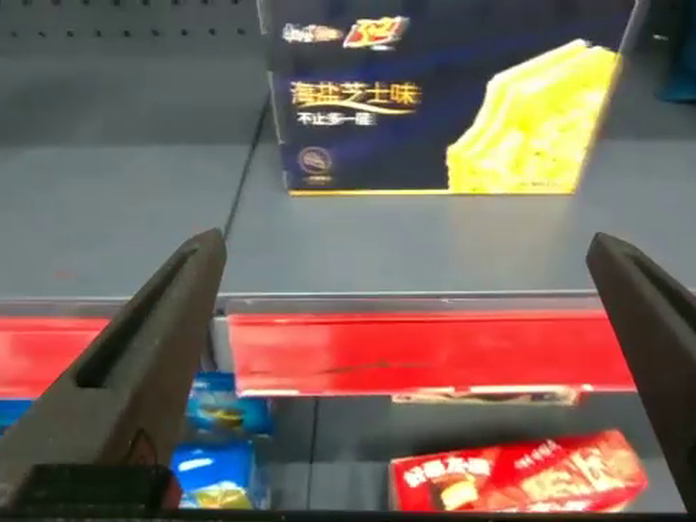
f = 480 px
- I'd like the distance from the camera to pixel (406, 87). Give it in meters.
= 0.238
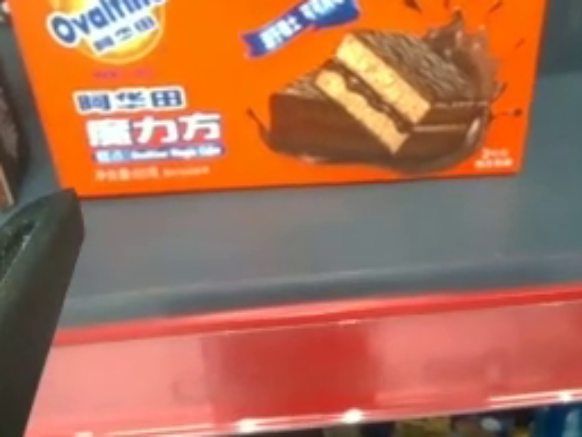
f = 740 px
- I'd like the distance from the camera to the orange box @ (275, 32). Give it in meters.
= 0.251
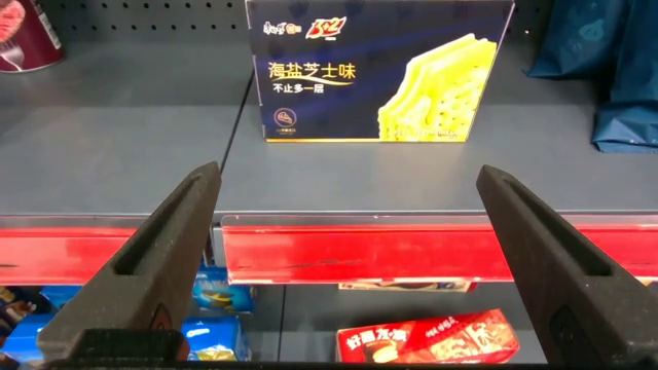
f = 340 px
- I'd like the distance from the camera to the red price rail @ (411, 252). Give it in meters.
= 0.229
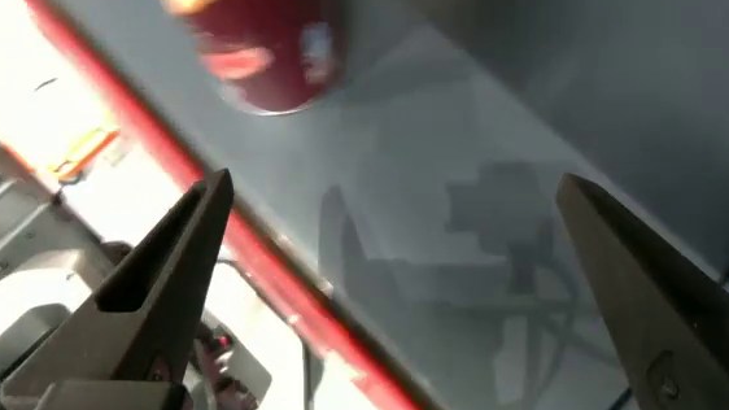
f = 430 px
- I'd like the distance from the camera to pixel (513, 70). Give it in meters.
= 0.226
